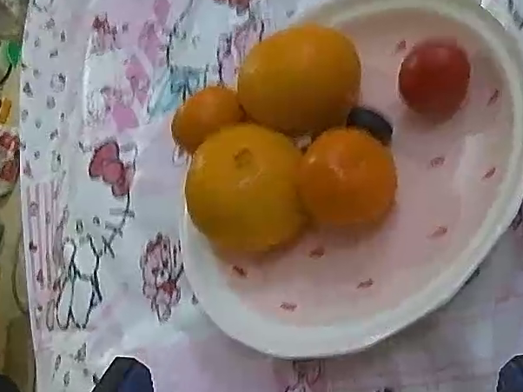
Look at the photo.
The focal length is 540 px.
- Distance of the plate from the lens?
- 24.1 centimetres
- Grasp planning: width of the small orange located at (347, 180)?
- 4.3 centimetres
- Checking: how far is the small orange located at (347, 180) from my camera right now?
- 22.5 centimetres
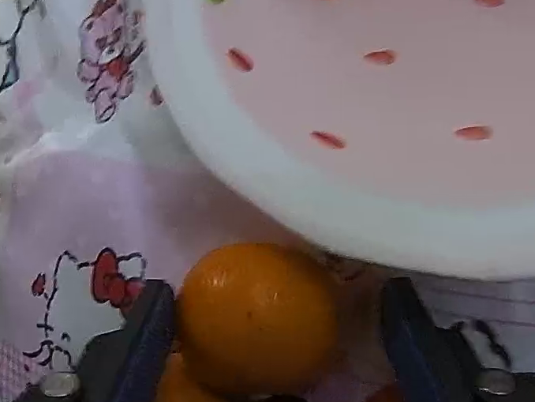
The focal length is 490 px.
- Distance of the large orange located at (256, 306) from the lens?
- 10.5 centimetres
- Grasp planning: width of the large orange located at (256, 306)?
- 3.7 centimetres
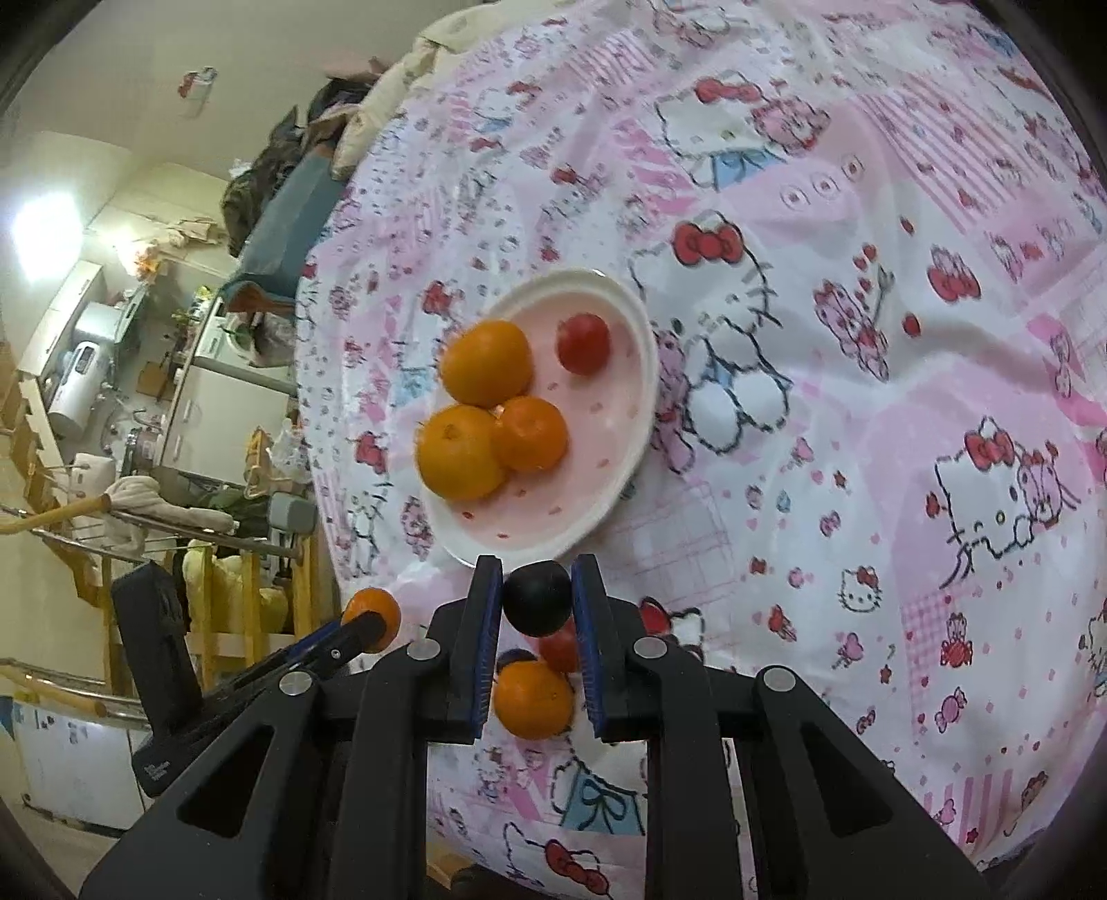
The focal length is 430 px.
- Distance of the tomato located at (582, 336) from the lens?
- 23.6 centimetres
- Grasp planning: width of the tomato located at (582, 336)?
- 3.1 centimetres
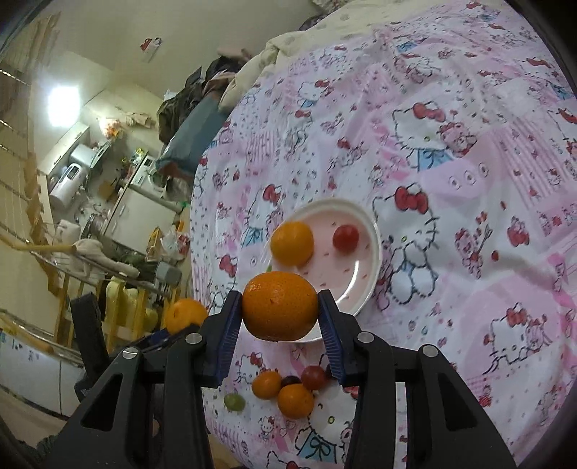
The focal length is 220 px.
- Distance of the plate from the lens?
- 25.9 centimetres
